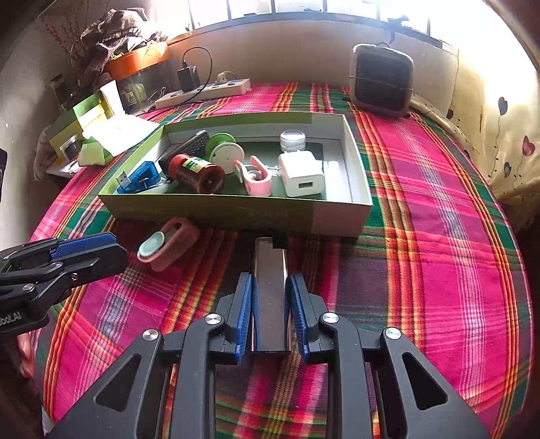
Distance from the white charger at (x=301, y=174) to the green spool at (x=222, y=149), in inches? 3.1 inches
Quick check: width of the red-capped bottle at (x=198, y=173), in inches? 1.1 inches
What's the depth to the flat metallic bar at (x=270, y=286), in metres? 0.116 metres
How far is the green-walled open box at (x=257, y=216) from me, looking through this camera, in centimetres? 14.3 centimetres
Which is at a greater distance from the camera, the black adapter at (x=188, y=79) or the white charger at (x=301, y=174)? The black adapter
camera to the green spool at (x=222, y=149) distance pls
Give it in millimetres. 182 millimetres
